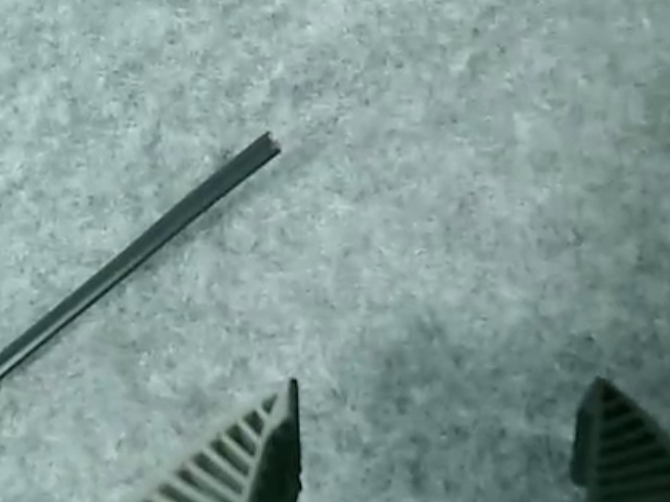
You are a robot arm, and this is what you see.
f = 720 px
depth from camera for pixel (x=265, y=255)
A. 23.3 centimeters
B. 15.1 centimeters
B
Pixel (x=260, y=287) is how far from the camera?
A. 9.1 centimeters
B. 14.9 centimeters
B
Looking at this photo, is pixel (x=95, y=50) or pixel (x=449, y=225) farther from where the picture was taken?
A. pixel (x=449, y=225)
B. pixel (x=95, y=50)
B
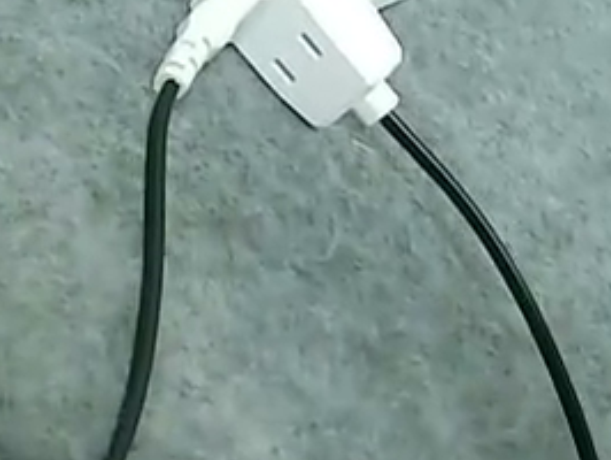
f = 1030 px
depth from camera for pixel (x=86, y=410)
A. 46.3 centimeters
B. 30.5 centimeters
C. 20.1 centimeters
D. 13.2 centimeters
C
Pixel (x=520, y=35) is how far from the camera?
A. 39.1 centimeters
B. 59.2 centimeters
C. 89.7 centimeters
A
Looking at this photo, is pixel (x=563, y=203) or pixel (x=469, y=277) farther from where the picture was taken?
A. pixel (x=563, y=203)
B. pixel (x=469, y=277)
A
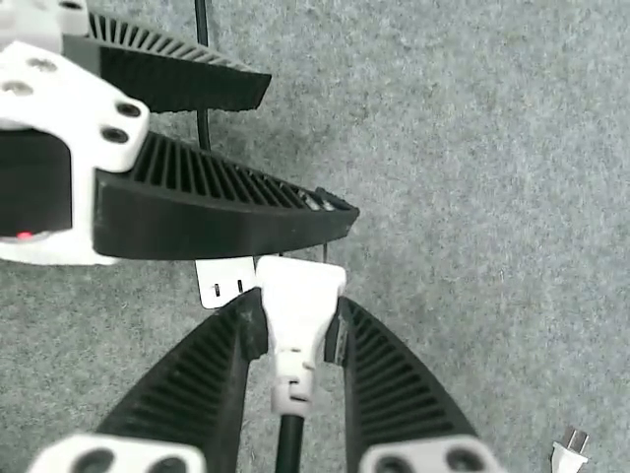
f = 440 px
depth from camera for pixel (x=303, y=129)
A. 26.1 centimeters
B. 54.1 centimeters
A
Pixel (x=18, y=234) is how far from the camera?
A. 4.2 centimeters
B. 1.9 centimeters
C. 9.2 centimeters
C
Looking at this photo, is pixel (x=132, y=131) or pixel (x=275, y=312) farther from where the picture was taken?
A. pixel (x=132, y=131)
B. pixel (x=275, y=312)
B
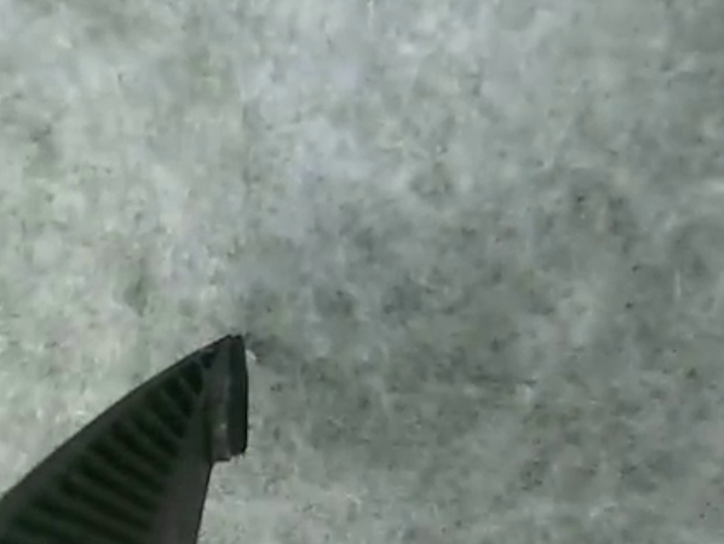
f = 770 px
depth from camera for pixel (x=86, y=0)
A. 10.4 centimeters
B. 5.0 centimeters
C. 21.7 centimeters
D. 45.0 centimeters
A
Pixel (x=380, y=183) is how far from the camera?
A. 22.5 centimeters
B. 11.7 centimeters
B
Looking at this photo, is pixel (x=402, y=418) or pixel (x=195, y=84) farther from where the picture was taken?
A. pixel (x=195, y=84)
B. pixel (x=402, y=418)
B
